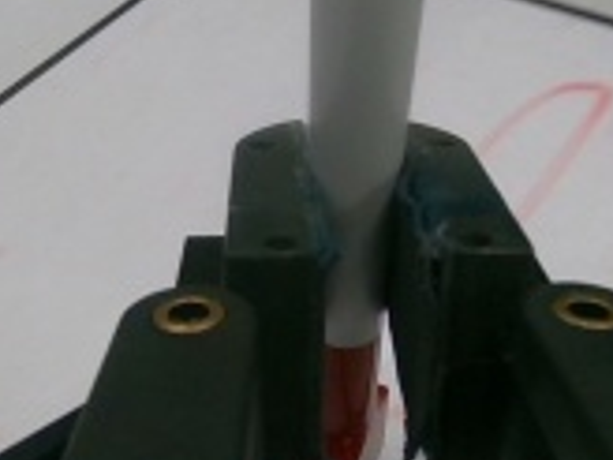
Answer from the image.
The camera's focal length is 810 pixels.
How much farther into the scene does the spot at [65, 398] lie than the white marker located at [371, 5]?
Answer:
6.9 centimeters
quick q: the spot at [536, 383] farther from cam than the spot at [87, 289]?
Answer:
No
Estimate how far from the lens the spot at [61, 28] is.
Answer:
24.2 centimeters
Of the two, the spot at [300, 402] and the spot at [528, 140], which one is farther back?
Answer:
The spot at [528, 140]
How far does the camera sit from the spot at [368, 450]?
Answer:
11.5 centimeters
